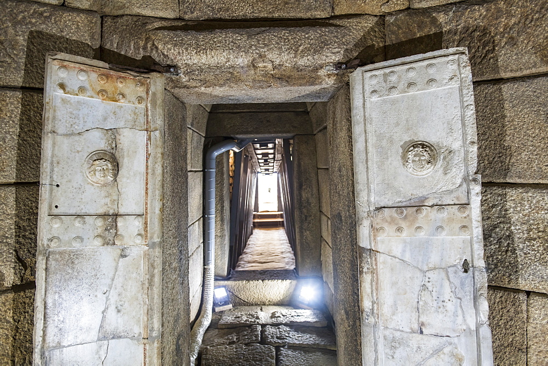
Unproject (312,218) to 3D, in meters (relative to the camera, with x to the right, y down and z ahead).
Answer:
(0.51, 0.46, 3.29)

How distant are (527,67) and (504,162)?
52 centimetres

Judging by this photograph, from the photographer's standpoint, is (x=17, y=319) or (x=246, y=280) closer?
(x=17, y=319)

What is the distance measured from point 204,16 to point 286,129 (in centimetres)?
183

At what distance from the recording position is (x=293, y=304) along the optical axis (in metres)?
3.25

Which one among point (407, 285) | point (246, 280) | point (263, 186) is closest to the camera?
point (407, 285)

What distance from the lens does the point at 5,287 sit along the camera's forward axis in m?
1.32

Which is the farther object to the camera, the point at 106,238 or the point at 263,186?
the point at 263,186

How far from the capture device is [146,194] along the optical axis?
135 centimetres

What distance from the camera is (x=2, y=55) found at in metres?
1.33

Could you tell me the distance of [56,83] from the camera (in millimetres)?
1238

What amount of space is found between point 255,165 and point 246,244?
8.83 ft

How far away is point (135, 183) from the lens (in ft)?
4.37

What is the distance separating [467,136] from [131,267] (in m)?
1.83

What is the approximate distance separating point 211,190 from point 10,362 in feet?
6.94

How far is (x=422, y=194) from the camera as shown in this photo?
128 centimetres

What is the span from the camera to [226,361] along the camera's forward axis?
2.40m

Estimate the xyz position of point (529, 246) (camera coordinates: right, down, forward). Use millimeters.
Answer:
(1356, 339, 1333)

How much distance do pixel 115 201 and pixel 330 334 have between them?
2521 millimetres

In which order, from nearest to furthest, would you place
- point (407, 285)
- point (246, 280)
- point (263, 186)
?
point (407, 285) < point (246, 280) < point (263, 186)

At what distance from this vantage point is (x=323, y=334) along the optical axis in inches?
107

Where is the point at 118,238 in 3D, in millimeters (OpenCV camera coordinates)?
(-805, 285, 1302)
